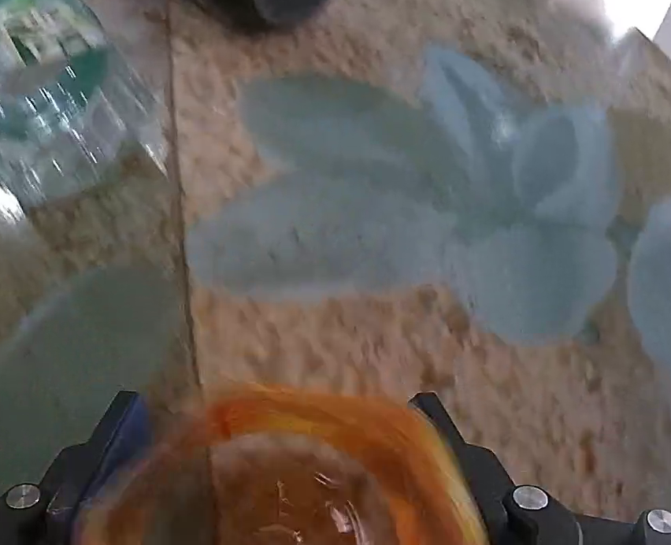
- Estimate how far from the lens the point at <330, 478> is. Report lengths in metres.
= 0.116
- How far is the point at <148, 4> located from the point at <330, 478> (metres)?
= 0.249
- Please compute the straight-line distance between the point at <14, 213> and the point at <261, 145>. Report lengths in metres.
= 0.096
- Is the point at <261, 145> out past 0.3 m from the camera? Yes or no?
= no
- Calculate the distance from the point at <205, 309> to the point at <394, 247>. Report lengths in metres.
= 0.062
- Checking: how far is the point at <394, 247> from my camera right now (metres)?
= 0.154
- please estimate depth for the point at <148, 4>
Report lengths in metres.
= 0.223
